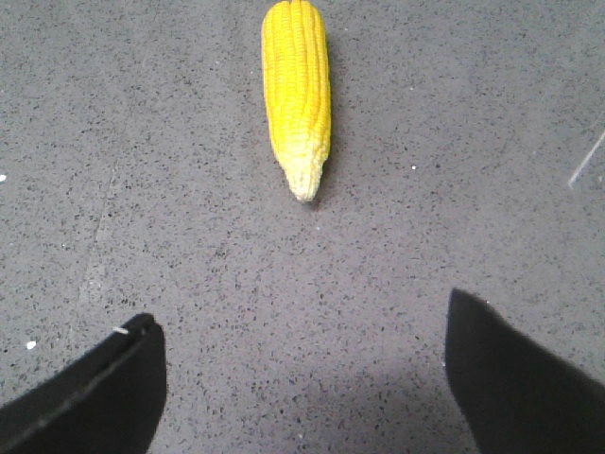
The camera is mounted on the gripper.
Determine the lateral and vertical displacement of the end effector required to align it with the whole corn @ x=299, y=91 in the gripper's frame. left: 0.5 centimetres, up: 3.9 centimetres
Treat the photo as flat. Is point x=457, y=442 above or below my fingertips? below
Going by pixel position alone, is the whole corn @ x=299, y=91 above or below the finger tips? above
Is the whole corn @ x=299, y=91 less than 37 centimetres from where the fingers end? yes
